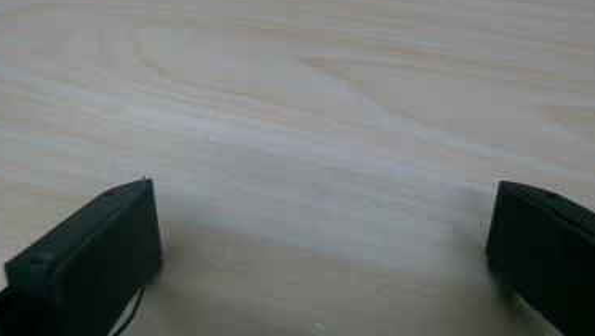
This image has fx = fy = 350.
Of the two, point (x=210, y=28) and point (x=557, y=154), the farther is point (x=210, y=28).
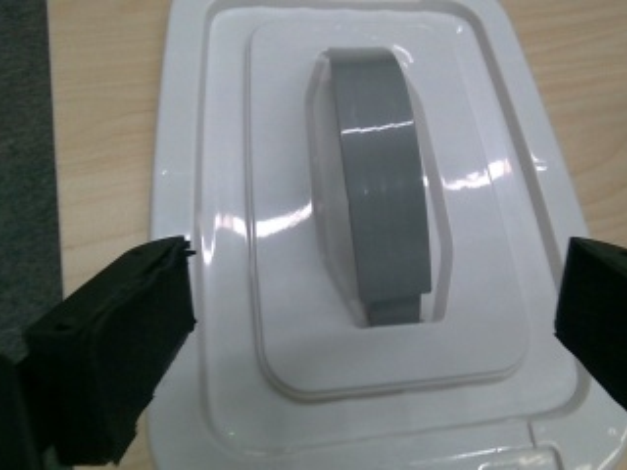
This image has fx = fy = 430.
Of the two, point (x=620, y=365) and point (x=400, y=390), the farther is point (x=400, y=390).
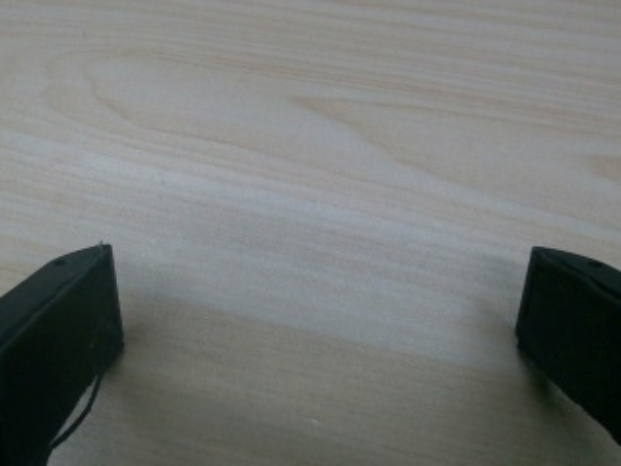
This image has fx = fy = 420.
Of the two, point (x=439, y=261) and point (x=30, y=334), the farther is point (x=439, y=261).
